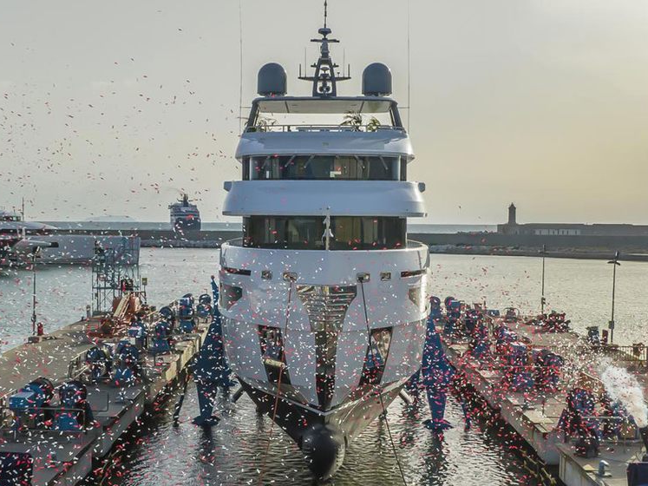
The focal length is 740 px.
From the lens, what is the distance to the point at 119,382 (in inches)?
1155

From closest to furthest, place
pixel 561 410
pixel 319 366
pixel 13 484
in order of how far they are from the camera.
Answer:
pixel 13 484 < pixel 319 366 < pixel 561 410

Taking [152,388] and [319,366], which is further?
[152,388]

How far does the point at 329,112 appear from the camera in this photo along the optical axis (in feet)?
96.2

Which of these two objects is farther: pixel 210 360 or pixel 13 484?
pixel 210 360

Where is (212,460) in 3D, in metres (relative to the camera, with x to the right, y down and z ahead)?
(-3.68, 7.14, 24.35)

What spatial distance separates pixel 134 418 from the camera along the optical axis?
27199 mm

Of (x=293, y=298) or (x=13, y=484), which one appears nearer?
(x=13, y=484)

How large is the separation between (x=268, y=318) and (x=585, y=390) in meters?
10.2

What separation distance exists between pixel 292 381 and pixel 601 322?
4626 cm

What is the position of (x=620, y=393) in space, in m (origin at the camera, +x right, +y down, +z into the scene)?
(10.49, 5.32, 26.22)

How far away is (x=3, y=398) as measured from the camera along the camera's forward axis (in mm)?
23144

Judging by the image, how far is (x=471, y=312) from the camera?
4837 centimetres

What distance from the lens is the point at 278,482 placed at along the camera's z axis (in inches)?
867

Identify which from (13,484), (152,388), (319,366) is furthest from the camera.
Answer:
(152,388)

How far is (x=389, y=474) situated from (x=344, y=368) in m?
4.86

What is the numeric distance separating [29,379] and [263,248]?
13.7 m

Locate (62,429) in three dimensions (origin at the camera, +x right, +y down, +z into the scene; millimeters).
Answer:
(-7792, 5534, 22025)

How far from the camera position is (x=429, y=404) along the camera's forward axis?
28.1m

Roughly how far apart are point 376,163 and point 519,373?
12.5 metres

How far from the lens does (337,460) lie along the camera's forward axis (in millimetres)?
21205

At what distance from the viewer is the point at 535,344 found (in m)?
40.3

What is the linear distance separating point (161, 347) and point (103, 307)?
29.8 meters
